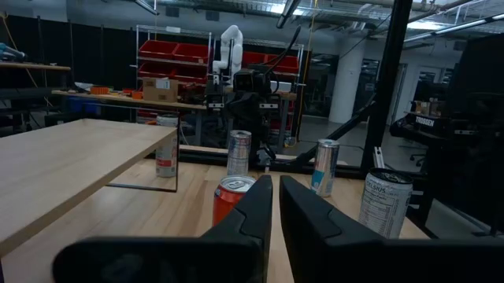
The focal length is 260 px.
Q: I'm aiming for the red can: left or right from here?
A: left
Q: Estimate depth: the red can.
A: around 0.344 m
